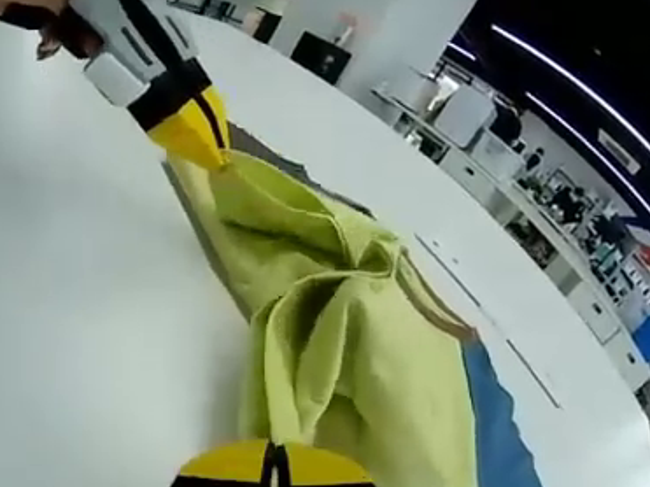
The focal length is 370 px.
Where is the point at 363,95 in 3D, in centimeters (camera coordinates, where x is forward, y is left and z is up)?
(279.2, -33.6, 118.5)

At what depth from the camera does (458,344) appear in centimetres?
30.8

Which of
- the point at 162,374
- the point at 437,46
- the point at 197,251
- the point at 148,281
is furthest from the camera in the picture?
the point at 437,46

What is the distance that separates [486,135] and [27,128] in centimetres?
243.5

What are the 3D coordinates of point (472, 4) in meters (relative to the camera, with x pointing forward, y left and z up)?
(2.759, -1.471, 2.252)

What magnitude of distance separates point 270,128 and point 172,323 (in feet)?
1.246

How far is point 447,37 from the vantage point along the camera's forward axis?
114.56 inches

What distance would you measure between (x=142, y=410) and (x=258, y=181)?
144 millimetres

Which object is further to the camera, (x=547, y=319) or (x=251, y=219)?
(x=547, y=319)

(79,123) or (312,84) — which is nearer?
(79,123)

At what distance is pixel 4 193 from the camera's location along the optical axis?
0.157m

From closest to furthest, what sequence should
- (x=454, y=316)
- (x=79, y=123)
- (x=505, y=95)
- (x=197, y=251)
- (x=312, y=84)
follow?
(x=197, y=251)
(x=79, y=123)
(x=454, y=316)
(x=312, y=84)
(x=505, y=95)

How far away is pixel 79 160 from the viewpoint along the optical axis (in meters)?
0.220

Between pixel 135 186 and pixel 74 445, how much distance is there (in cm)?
18.4

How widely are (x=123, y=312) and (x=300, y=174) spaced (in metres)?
0.284

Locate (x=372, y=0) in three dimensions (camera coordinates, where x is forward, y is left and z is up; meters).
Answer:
(2.384, -0.430, 1.862)

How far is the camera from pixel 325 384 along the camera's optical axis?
0.501 ft

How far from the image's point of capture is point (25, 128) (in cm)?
21.0

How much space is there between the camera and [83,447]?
0.098 meters

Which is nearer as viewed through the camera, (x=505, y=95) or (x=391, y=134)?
(x=391, y=134)

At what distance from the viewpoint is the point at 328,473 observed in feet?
0.269

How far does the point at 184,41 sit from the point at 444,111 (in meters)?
2.437

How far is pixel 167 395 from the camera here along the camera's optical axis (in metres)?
0.137
